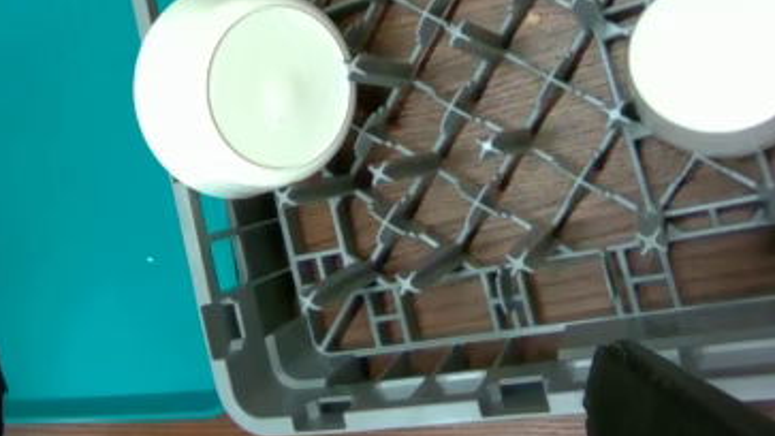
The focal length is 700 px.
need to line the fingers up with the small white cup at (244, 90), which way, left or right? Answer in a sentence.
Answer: Compared with the jaws, the small white cup at (244, 90) is off to the left.
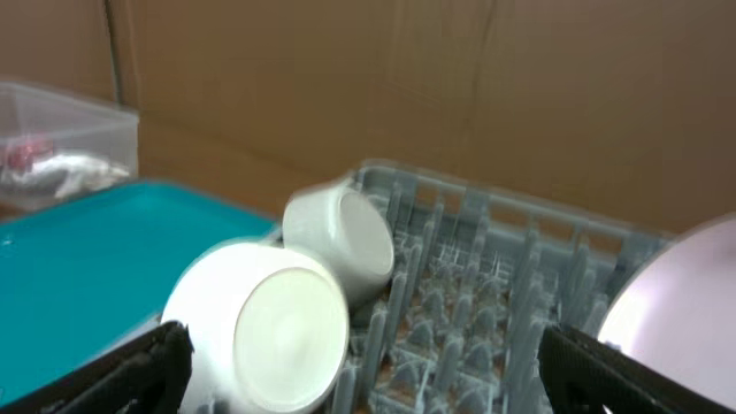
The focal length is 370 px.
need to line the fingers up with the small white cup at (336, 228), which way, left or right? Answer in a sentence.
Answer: Compared with the jaws, the small white cup at (336, 228) is off to the left.
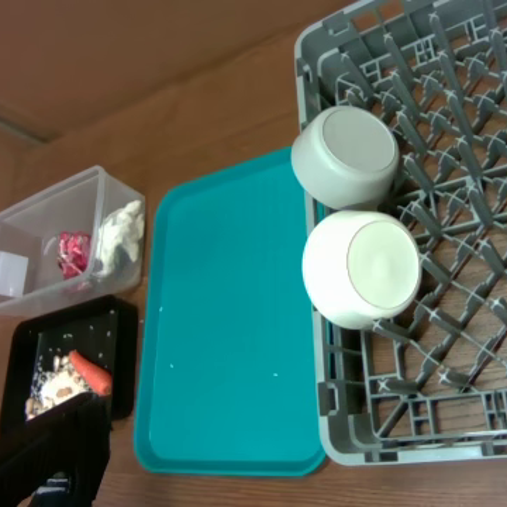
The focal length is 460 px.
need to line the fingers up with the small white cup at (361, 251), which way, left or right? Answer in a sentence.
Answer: Compared with the jaws, the small white cup at (361, 251) is off to the right.
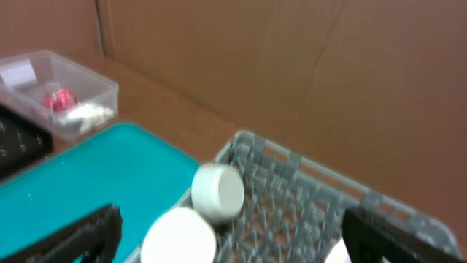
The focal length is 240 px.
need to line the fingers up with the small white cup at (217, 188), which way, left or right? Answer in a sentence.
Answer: Compared with the jaws, the small white cup at (217, 188) is off to the left.
